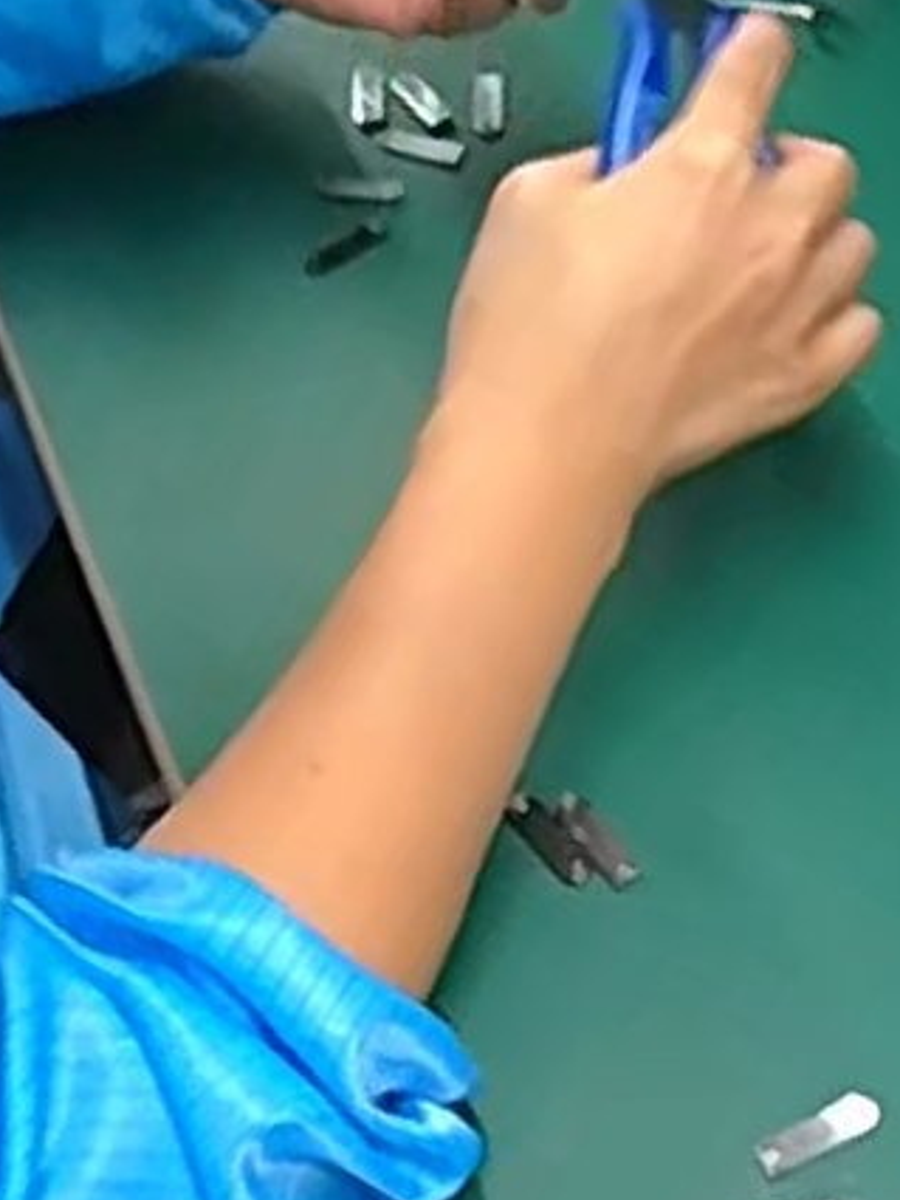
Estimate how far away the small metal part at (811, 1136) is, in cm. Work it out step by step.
Edge pixels: (759, 1169), (879, 1103)
True span ≈ 2.9 cm
Span in the image = √((879 - 759)² + (1169 - 1103)²) = 137 px
Focal length ≈ 2040 px
Depth = focal length × true span / span in the image = 2040 × 2.9 / 137 = 43.2 cm
